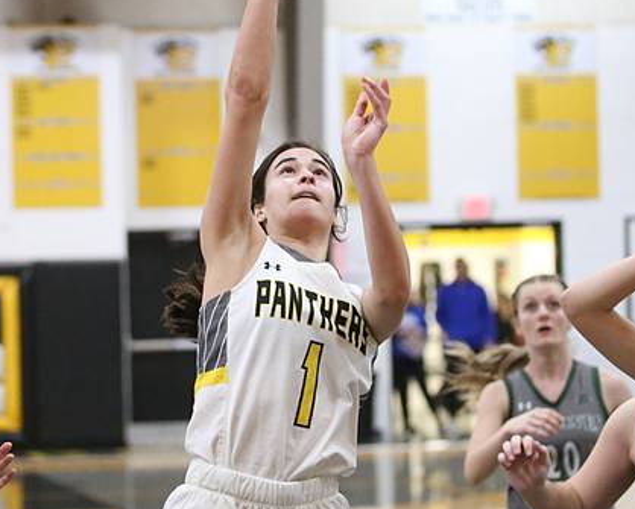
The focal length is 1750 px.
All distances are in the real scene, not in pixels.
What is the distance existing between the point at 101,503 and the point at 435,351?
9.95 meters

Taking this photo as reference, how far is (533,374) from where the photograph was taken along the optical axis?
6031 millimetres

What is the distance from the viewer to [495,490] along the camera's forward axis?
13290 mm

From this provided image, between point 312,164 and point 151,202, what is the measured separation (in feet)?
41.3

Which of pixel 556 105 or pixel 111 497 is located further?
pixel 556 105

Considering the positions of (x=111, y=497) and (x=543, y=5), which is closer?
(x=111, y=497)

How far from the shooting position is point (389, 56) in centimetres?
1638

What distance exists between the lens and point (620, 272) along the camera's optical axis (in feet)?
12.5

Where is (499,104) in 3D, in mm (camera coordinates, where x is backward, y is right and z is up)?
(-16507, 1718, 1423)

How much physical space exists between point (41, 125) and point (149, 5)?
1648 millimetres

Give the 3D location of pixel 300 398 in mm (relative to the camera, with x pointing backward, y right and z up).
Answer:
(-3773, -38, -310)

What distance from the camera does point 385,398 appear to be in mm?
16410

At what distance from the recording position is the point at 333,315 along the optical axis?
12.6 ft

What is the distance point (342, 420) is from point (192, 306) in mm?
600

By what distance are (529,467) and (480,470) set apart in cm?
163

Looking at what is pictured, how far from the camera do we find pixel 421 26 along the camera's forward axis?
1640 centimetres

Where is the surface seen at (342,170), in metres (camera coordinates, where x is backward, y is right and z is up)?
(-16.22, 0.23, 0.78)

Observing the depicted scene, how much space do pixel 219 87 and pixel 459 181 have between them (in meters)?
2.44

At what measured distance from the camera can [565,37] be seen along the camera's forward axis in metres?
16.6

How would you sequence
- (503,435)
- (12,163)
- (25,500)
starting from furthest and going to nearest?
(12,163) → (25,500) → (503,435)

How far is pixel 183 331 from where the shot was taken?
4.27m

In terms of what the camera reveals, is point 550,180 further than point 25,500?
Yes

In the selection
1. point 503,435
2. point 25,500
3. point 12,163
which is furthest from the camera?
point 12,163
